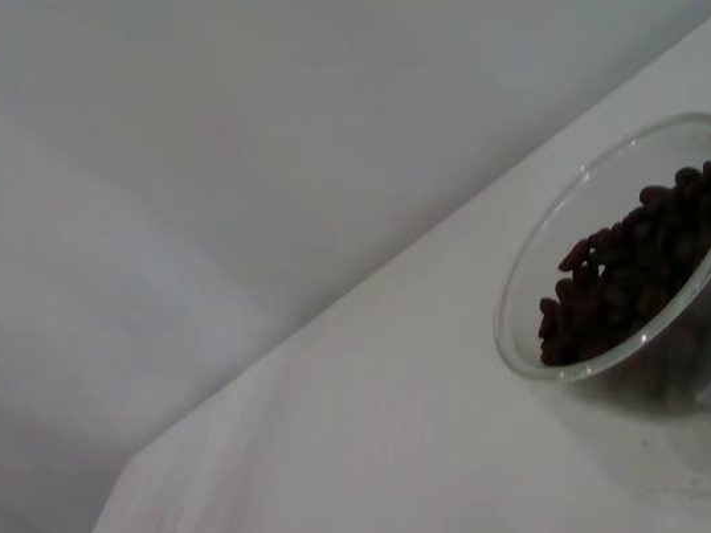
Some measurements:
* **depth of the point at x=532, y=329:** 24.9 centimeters
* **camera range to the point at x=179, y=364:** 73.9 centimeters
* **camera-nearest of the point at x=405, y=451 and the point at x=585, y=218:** The point at x=585, y=218
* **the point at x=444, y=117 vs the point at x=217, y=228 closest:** The point at x=444, y=117
